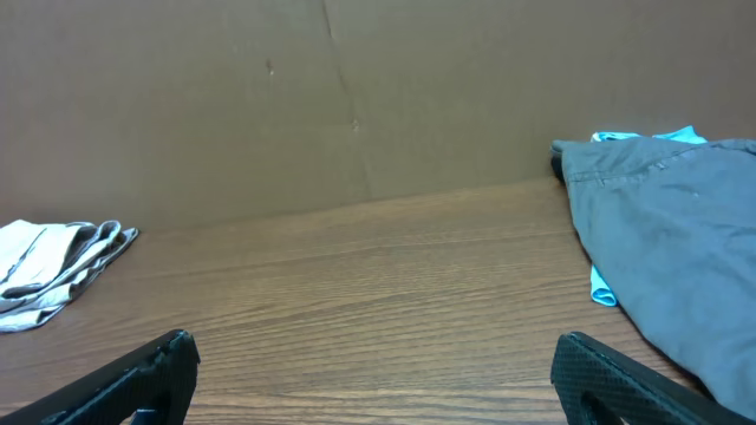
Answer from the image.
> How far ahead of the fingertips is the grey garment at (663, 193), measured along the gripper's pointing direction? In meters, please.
Depth-wise, along the approach, the grey garment at (663, 193) lies in front of the fingers by 0.302 meters.
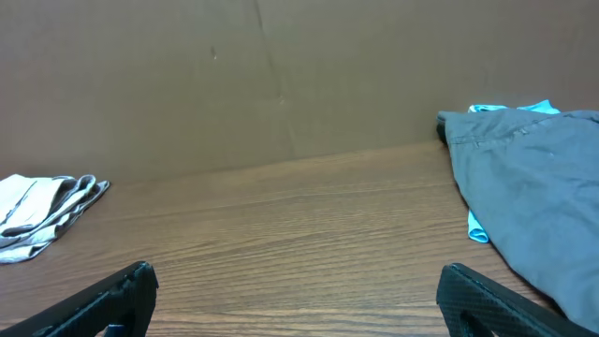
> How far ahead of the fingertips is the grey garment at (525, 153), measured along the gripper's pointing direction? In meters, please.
Depth-wise, along the approach, the grey garment at (525, 153) lies in front of the fingers by 0.302 meters.
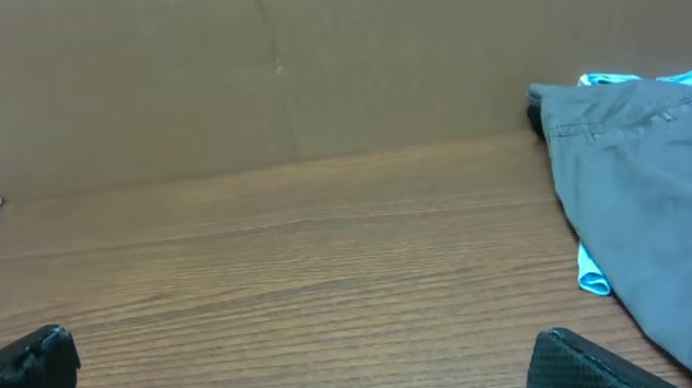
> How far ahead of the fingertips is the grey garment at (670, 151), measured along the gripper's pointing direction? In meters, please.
Depth-wise, along the approach, the grey garment at (670, 151) lies in front of the fingers by 0.302 meters.
